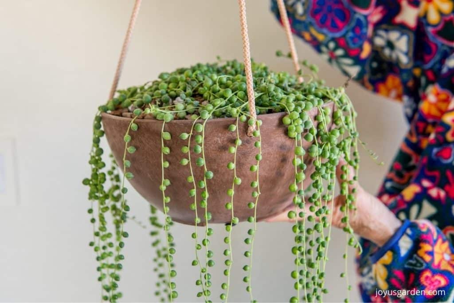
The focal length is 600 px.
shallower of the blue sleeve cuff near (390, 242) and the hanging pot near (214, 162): hanging pot
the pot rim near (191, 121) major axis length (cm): 26.6
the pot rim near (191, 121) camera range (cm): 64.3
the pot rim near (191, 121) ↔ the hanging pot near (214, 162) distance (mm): 51
